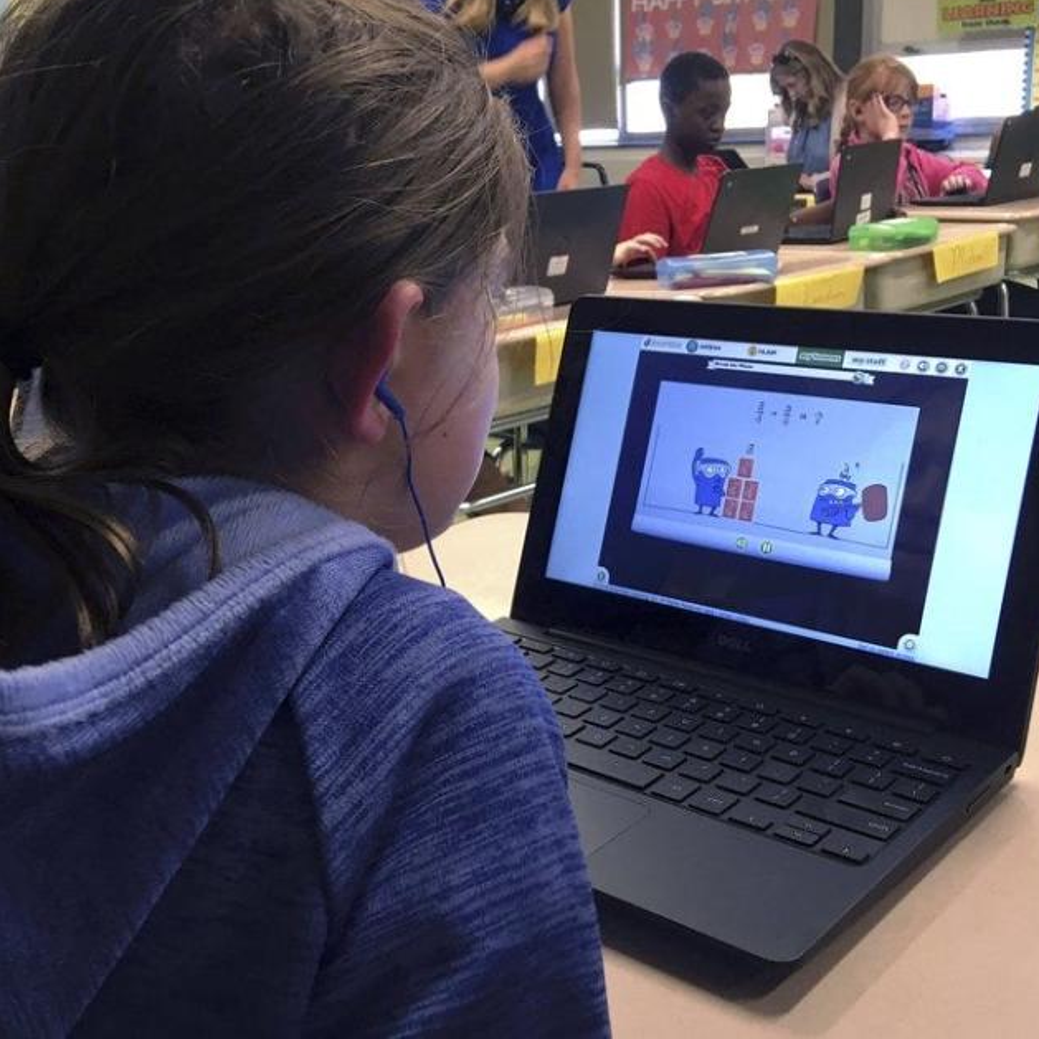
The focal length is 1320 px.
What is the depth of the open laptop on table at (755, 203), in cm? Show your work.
Endpoints: (712, 207), (796, 207)
Physical size ≈ 14.9 cm
Apparent size = 796 - 712 = 84 px
Depth = focal length × physical size / apparent size = 1320 × 14.9 / 84 = 234.1 cm
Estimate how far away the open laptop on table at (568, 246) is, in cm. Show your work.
Endpoints: (570, 190), (570, 303)
Physical size ≈ 17.3 cm
Apparent size = 303 - 190 = 113 px
Depth = focal length × physical size / apparent size = 1320 × 17.3 / 113 = 202.1 cm
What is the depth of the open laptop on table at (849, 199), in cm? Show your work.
Endpoints: (785, 241), (900, 142)
Physical size ≈ 31.5 cm
Apparent size = √((900 - 785)² + (241 - 142)²) = 152 px
Depth = focal length × physical size / apparent size = 1320 × 31.5 / 152 = 273.6 cm
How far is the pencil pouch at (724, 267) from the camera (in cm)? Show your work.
Endpoints: (655, 273), (778, 263)
Physical size ≈ 20.2 cm
Apparent size = √((778 - 655)² + (273 - 263)²) = 123 px
Depth = focal length × physical size / apparent size = 1320 × 20.2 / 123 = 216.8 cm
